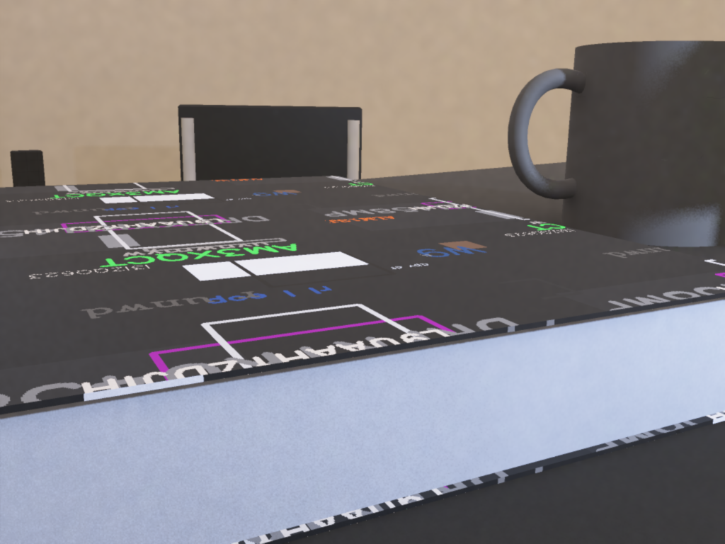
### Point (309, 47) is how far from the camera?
2.92 m

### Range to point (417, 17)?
2.96 m

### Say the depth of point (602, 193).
0.36 m

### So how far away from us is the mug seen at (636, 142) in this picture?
0.35 m

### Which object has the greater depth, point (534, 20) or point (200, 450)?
point (534, 20)

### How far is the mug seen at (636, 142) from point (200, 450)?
0.30 m

